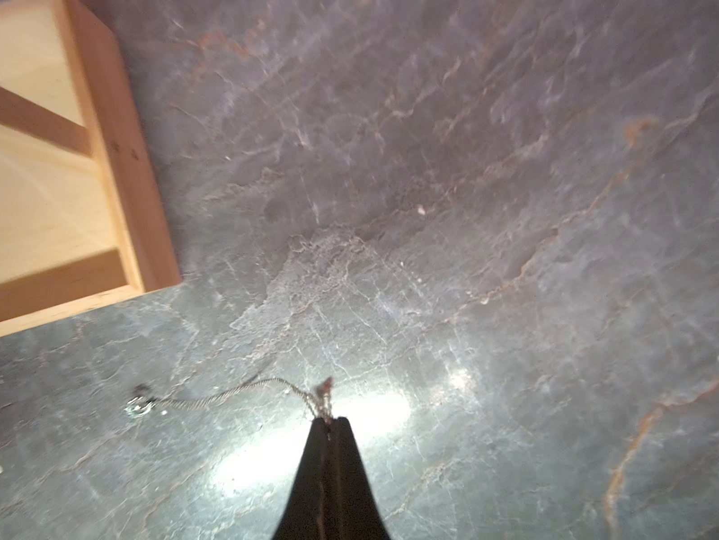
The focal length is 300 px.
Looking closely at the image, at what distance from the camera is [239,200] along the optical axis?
0.18 m

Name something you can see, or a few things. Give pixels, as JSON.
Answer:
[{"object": "necklace", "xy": [220, 397]}]

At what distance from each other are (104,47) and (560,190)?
0.27m

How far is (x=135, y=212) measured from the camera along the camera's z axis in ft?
0.49

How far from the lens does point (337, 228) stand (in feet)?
0.61

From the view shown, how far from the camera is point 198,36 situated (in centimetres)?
17.2

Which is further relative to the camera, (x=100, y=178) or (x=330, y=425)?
(x=100, y=178)

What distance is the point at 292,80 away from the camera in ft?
0.58

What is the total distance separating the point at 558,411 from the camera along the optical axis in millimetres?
202

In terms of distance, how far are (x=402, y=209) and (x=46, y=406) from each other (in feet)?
0.87

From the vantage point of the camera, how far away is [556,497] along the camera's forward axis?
20.7cm

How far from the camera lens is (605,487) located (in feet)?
0.68

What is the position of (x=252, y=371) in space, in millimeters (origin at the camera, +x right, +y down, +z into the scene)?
(-70, 60, 189)

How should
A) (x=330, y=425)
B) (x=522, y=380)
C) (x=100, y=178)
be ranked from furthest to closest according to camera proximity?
(x=522, y=380) > (x=100, y=178) > (x=330, y=425)

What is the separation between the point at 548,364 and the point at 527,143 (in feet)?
0.41

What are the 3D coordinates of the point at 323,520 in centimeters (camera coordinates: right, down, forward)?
(-0.8, 4.8, 6.3)

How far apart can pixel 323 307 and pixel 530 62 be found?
0.18m
